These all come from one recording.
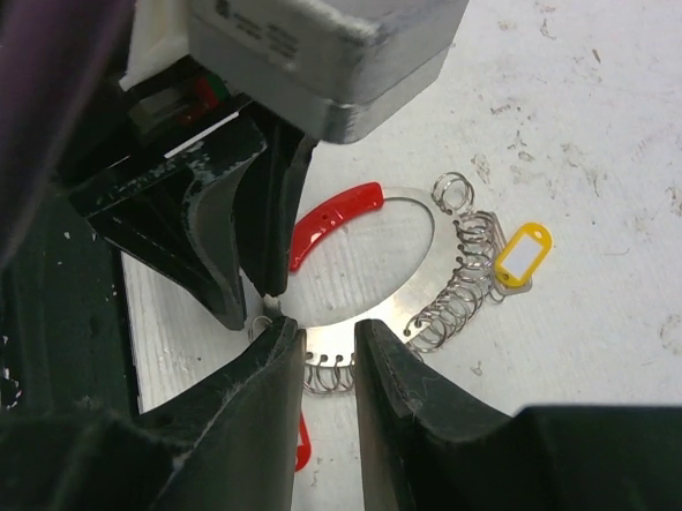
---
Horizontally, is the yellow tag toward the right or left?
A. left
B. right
B. right

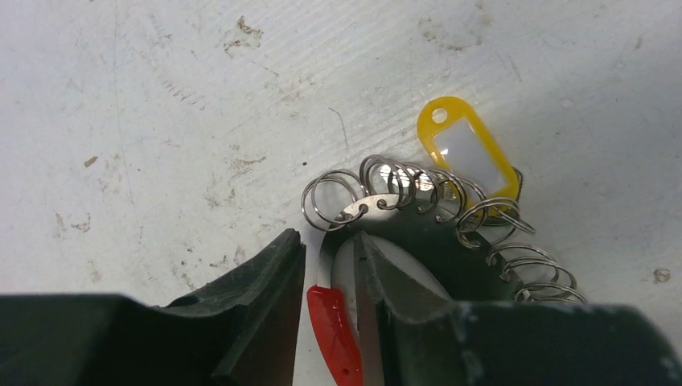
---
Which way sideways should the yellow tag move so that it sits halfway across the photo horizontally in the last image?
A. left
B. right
A. left

